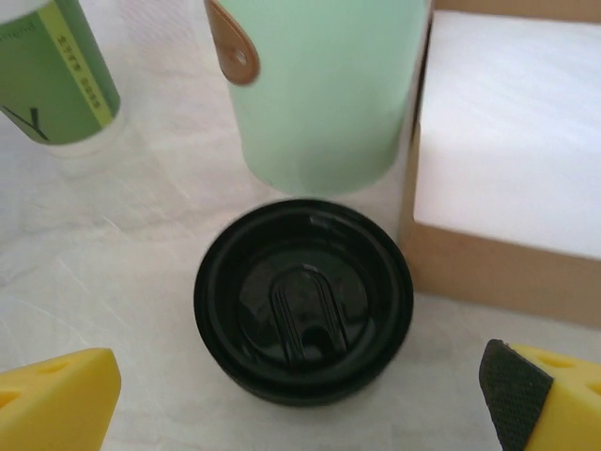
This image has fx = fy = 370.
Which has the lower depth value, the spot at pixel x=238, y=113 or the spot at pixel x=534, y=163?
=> spot at pixel x=534, y=163
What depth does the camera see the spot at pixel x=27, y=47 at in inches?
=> 7.5
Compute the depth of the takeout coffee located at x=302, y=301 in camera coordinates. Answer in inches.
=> 6.5
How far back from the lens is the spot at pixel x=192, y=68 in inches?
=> 12.2
